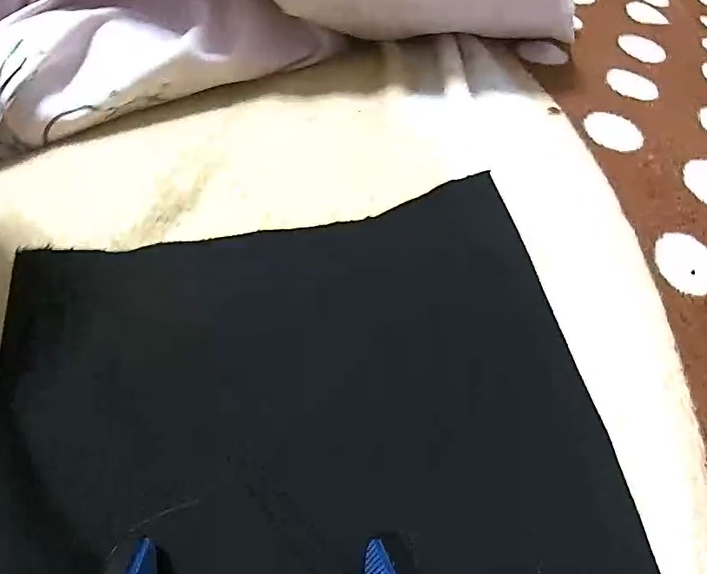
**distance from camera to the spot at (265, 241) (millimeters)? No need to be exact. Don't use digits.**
One hundred sixty-two millimetres

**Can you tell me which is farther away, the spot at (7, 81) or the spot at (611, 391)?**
The spot at (7, 81)

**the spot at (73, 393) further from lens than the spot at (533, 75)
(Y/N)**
N

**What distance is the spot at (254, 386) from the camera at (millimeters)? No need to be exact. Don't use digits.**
One hundred thirty millimetres

